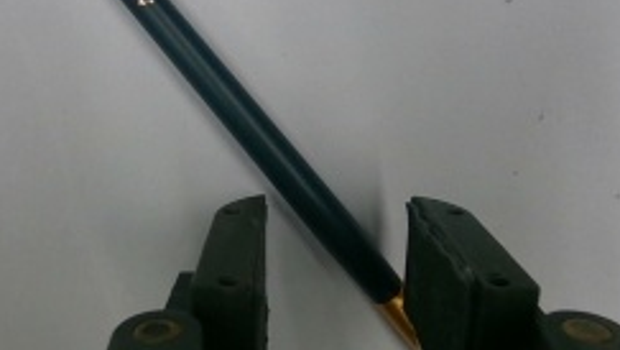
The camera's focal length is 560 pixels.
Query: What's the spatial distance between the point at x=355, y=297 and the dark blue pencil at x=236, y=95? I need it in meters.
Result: 0.048 m
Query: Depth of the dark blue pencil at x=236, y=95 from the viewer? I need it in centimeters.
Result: 10.0 cm
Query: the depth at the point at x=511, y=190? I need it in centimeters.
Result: 11.6 cm
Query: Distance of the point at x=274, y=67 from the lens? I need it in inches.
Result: 4.0 in
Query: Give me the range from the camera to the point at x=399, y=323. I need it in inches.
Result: 4.6 in
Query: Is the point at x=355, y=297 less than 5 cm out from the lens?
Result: no
